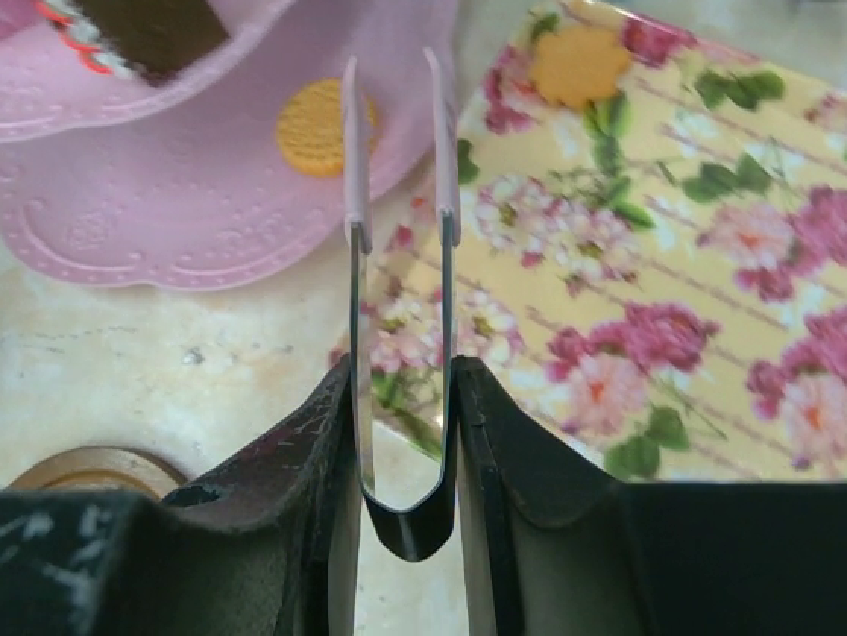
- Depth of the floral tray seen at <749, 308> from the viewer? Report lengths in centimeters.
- 26.3 cm.
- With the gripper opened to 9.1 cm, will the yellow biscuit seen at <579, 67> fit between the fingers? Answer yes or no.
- Yes.
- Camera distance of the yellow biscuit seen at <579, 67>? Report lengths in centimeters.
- 29.0 cm.
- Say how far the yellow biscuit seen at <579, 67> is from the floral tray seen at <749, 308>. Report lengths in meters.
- 0.126 m.
